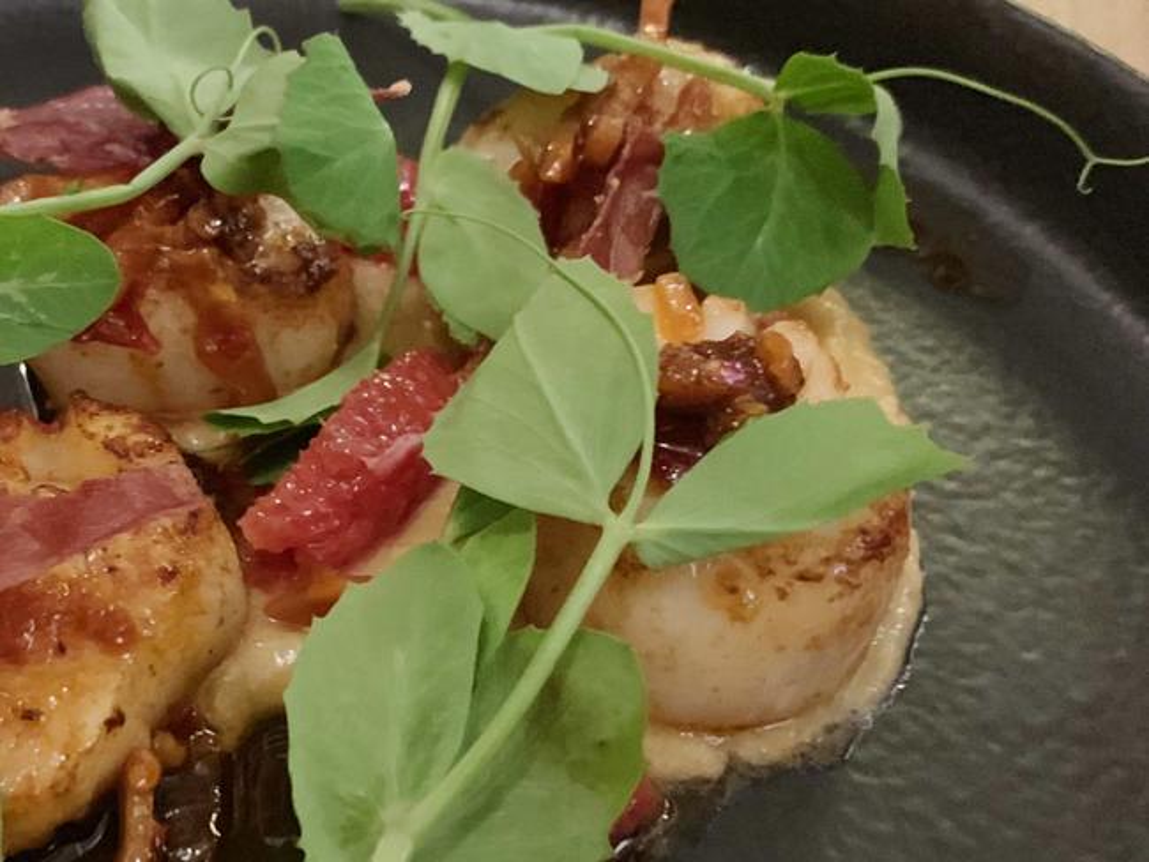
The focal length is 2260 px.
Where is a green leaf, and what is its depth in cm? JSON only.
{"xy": [789, 477], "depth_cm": 22.5}
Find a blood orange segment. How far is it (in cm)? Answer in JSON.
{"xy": [357, 468], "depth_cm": 25.2}
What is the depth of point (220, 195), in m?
0.264
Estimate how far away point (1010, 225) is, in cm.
30.5
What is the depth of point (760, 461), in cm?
22.7
